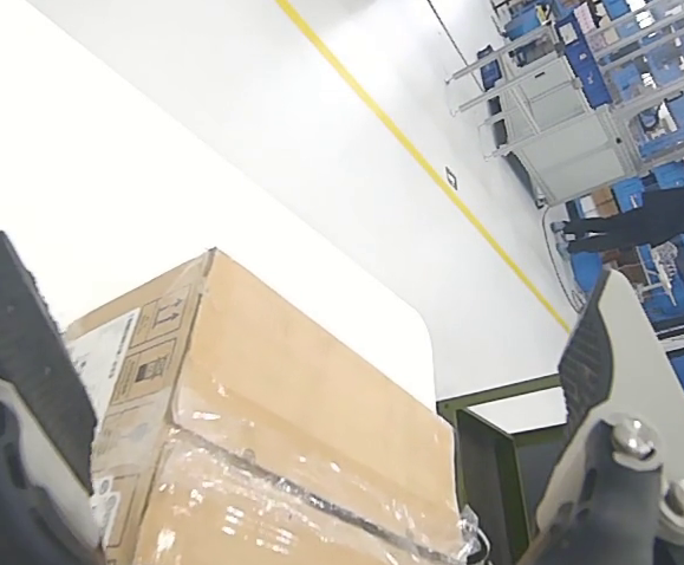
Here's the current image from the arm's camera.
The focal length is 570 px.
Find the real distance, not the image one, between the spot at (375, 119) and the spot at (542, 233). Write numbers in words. two hundred fifty-one centimetres
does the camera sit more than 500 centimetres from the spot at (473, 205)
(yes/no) no
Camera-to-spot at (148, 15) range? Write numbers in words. one hundred fifty-five centimetres
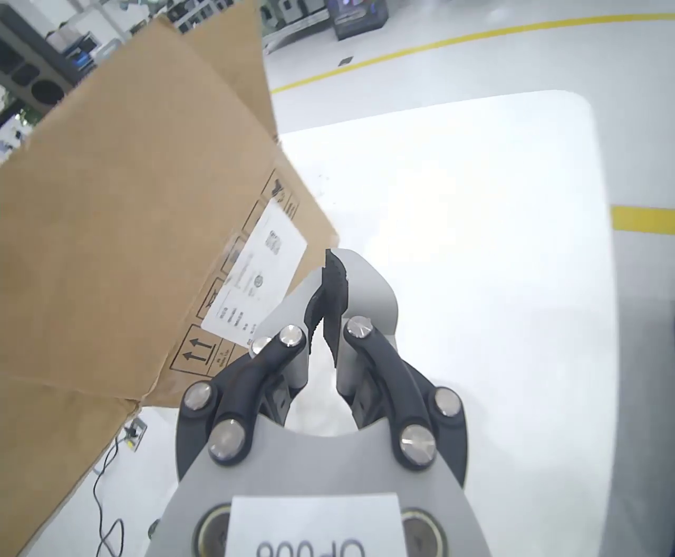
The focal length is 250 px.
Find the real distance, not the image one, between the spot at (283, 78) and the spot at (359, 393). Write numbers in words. three hundred centimetres
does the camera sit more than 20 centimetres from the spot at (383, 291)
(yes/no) no
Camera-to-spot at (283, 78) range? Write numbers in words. two hundred thirty-eight centimetres
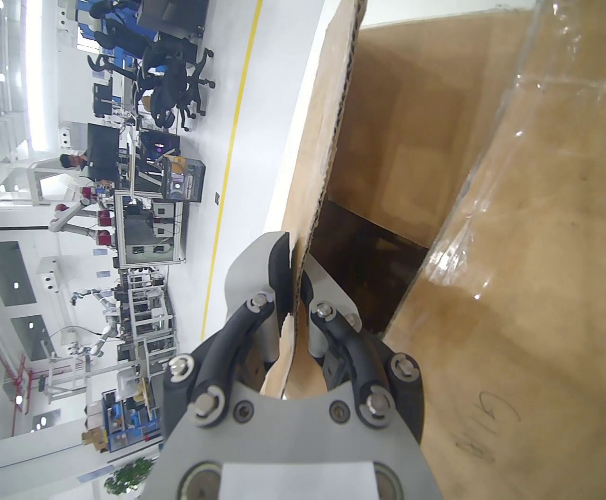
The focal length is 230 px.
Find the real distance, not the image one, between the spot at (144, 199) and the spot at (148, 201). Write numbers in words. nine centimetres
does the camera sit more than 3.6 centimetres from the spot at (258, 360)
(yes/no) yes
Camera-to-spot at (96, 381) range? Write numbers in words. four hundred nine centimetres
